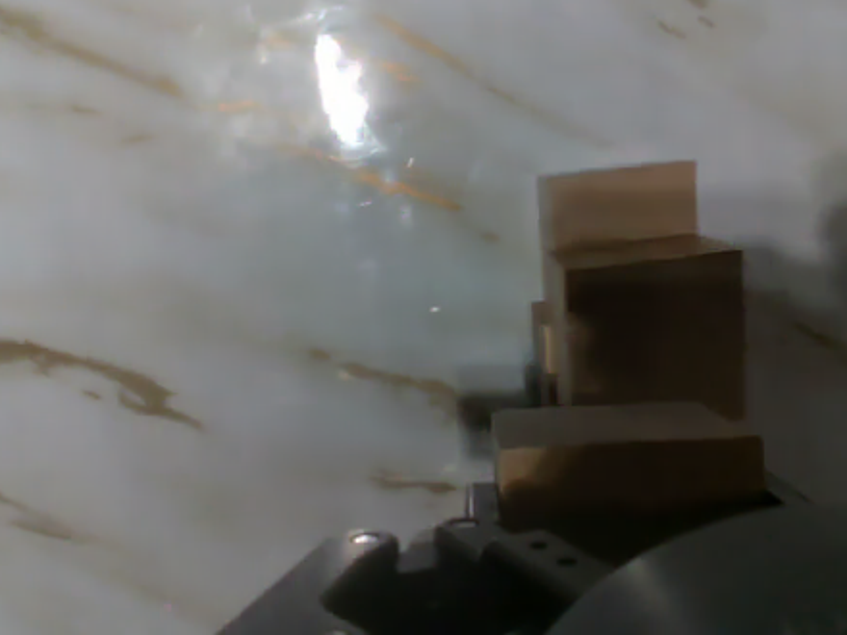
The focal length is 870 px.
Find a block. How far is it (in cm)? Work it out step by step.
Location: (616, 204)
Opposite edges: (540, 214), (695, 197)
Size in the image = sqrt((695 - 540)^2 + (214 - 197)^2) = 156 px
Physical size: about 6.1 cm
Depth = focal length * physical size / size in the image = 870 * 6.1 / 156 = 34.0 cm
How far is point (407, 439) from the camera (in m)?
0.414
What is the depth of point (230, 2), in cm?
38.0
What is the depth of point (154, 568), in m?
0.418
